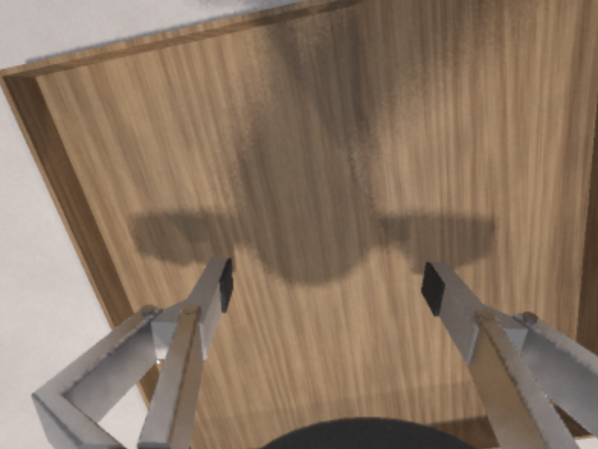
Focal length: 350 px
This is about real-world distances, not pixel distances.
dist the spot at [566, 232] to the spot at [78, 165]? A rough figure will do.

24 cm

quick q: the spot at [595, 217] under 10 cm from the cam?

no

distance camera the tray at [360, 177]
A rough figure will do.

16 cm

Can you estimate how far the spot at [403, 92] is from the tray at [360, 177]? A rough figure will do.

4 cm

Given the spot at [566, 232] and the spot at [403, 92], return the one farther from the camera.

the spot at [566, 232]

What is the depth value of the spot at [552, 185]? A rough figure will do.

16 cm

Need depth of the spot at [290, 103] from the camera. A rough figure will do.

15 cm

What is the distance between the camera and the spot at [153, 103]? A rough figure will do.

15 cm

